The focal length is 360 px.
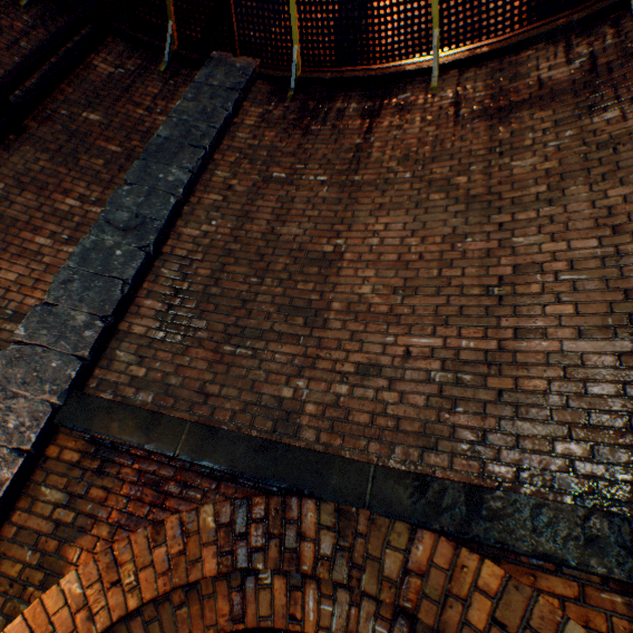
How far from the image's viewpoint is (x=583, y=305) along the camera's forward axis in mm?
2390

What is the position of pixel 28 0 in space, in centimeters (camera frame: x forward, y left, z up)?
(459, 380, 417)

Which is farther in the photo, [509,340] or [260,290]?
[260,290]

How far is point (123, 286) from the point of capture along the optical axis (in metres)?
3.21

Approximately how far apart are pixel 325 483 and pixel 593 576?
54.1 inches

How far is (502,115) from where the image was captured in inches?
146

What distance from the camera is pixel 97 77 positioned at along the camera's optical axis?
15.2 ft

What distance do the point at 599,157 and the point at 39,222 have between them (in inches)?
205

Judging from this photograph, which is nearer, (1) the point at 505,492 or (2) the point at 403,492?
(1) the point at 505,492

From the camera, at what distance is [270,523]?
86.8 inches

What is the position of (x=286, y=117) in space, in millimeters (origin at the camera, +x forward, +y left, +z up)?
(4674, 394, 2613)

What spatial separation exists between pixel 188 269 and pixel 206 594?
2.65 metres

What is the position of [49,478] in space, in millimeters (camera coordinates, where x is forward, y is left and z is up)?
(2612, 2001, -1214)

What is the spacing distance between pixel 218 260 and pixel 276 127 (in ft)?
7.14

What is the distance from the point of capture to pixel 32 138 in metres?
4.00

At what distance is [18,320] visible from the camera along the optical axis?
10.4 ft

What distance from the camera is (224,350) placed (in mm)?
3066

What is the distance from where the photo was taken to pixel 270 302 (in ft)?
10.7

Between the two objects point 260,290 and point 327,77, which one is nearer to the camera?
point 260,290

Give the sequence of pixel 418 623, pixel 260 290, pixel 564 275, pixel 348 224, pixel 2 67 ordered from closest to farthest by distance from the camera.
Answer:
1. pixel 418 623
2. pixel 564 275
3. pixel 260 290
4. pixel 348 224
5. pixel 2 67

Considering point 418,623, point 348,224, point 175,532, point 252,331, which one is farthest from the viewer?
point 348,224

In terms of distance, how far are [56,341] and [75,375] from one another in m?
0.37

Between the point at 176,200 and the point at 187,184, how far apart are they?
10.8 inches
